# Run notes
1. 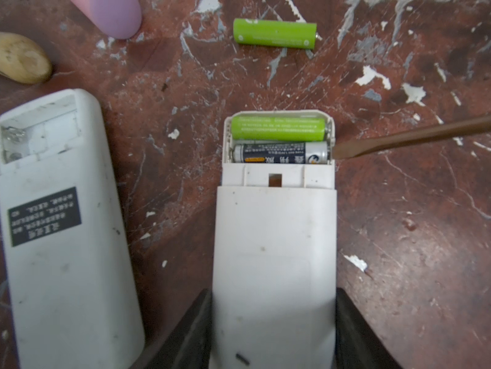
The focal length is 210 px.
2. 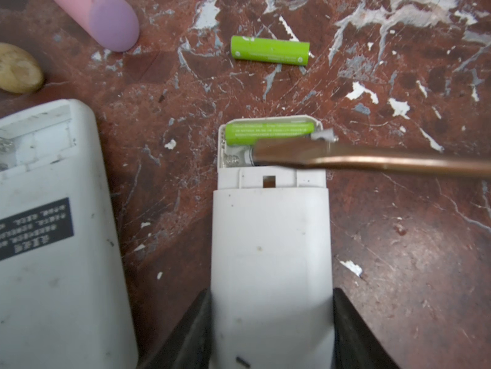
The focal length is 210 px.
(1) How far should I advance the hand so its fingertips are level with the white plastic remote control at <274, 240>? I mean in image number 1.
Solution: 0.5 cm.
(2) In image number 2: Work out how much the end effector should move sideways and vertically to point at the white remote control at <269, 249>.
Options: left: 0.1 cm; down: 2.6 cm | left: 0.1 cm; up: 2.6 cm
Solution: left: 0.1 cm; up: 2.6 cm
